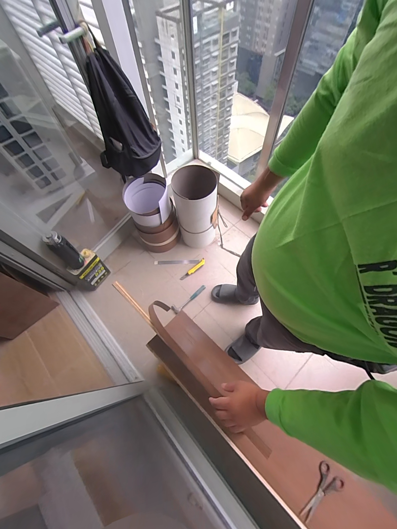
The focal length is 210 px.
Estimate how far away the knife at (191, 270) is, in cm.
142.7
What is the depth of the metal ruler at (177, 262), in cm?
147.6
